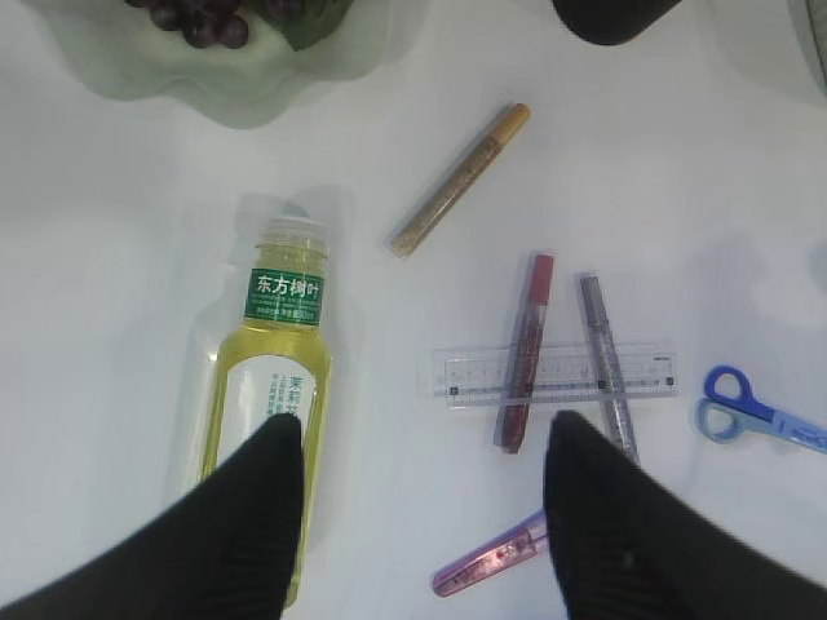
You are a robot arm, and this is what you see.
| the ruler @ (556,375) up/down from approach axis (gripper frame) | Down by 0.129 m. |
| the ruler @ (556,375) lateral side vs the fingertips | Right. |
